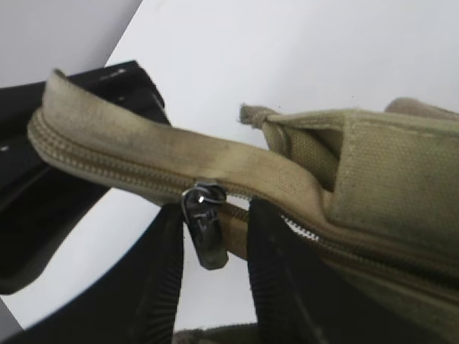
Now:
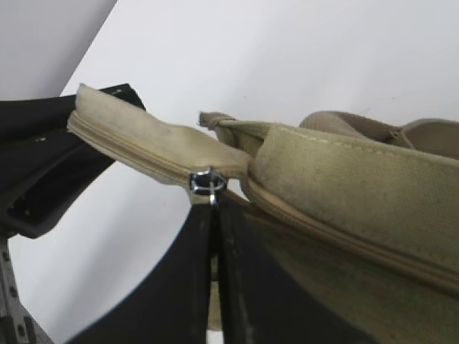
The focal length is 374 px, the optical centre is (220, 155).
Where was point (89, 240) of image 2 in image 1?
[107, 264]
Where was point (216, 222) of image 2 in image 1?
on the gripper
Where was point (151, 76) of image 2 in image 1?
[174, 84]
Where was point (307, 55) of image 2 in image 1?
[355, 51]
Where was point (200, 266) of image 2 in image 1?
on the gripper
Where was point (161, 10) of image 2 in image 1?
[185, 13]
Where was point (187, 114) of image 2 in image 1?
[215, 123]
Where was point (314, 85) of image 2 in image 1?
[364, 85]
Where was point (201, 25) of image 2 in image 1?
[229, 26]
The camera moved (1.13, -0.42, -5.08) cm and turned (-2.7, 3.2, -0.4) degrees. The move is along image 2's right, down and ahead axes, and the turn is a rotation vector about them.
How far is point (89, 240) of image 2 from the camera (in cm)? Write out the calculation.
Match in image 1: (107, 264)
Lens distortion: small
With the camera's turn undone = (107, 264) rotated by (2.7, -3.2, 0.4) degrees = (85, 246)
Parallax in y = 246 - 240 = 6 px, too small to triangulate
Estimated depth ≈ 47.6 cm
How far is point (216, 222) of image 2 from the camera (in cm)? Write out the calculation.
Match in image 1: it moves with the camera, so can't triangulate
Estimated depth ≈ 10.4 cm
